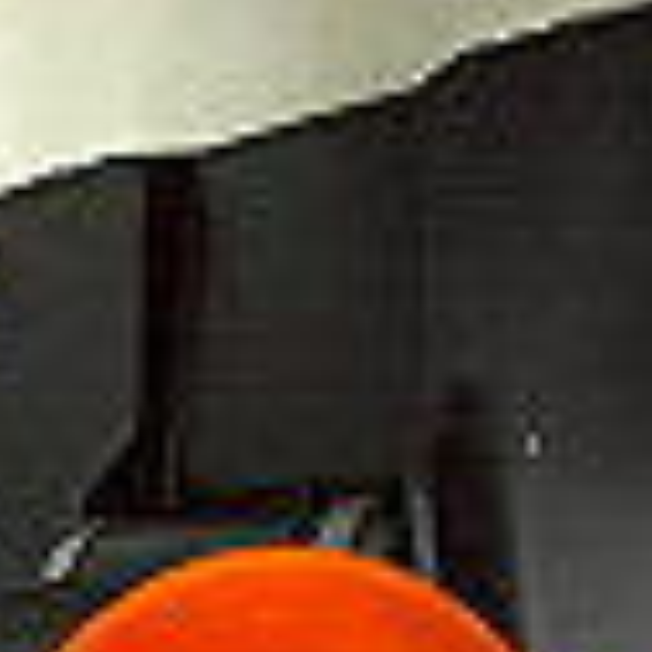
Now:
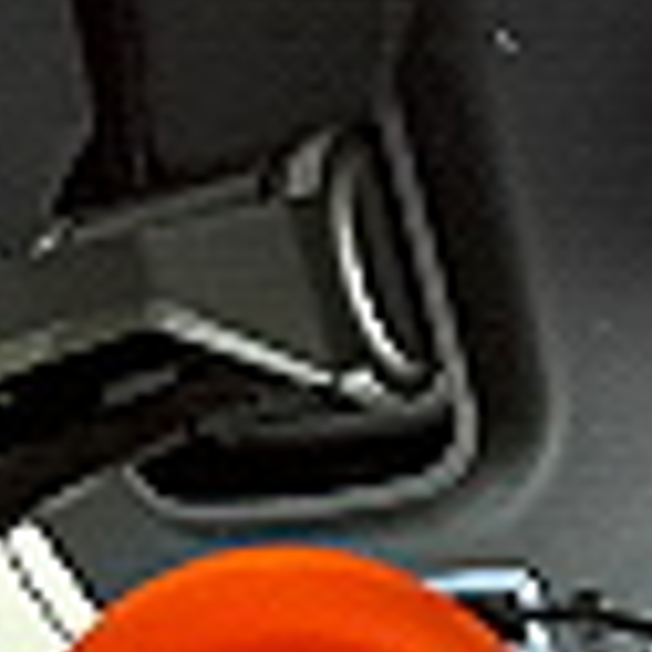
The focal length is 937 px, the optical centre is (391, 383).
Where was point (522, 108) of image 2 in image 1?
[543, 513]
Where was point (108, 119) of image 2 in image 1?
[149, 433]
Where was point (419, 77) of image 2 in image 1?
[450, 468]
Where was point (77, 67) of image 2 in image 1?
[132, 383]
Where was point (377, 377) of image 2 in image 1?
out of view
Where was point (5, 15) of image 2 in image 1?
[77, 324]
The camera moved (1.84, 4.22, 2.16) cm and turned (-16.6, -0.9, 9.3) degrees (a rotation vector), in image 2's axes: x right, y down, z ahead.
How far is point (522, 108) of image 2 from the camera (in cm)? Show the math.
In image 1: (543, 513)
Lens distortion: small
Without the rotation = (543, 513) rotated by (16.6, 0.9, -9.3) degrees = (556, 213)
Disparity in y = 213 - 108 = 105 px
Pixels from centre = 213 - 383 = -170 px
Depth = (focal length * move down - pixels from centre * move ahead) / disparity = (937 * 4.22 - (-170) * 2.16) / 105 = (3954.14 - (-367.2)) / 105 = 4321.34 / 105 = 41.2 cm
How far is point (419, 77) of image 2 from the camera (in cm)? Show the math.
In image 1: (450, 468)
Lens distortion: small
Without the rotation = (450, 468) rotated by (16.6, 0.9, -9.3) degrees = (457, 183)
Disparity in y = 183 - 77 = 106 px
Pixels from centre = 183 - 383 = -200 px
Depth = (focal length * move down - pixels from centre * move ahead) / disparity = (937 * 4.22 - (-200) * 2.16) / 106 = (3954.14 - (-432)) / 106 = 4386.14 / 106 = 41.4 cm
